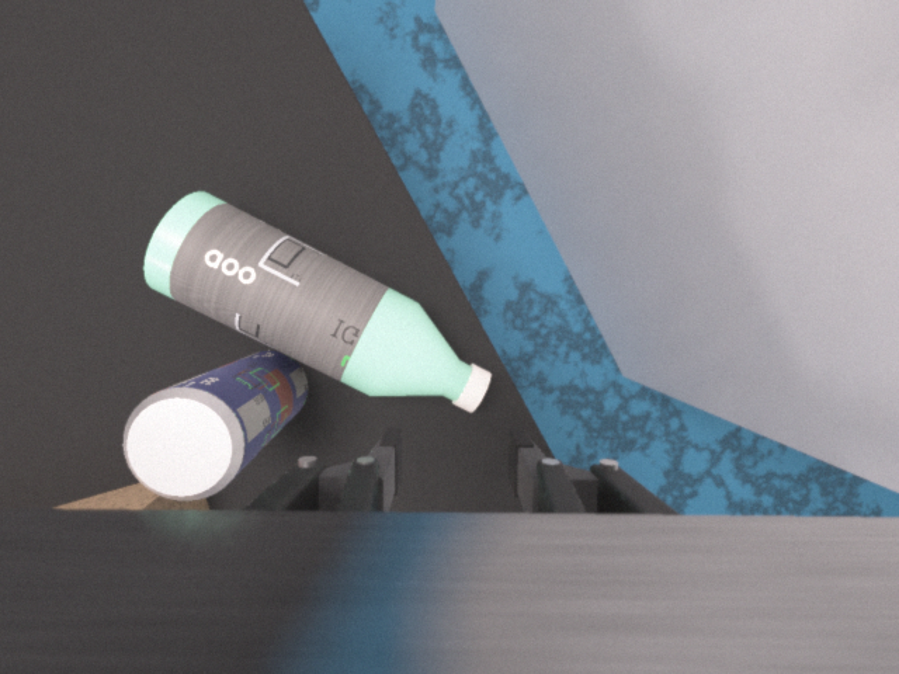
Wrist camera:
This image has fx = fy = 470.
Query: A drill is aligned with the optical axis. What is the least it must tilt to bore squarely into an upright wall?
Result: 83 degrees
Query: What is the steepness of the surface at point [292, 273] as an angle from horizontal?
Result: 30 degrees
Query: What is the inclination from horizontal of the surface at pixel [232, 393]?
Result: 90 degrees
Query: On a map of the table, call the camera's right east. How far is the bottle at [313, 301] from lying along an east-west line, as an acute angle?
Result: 28 degrees
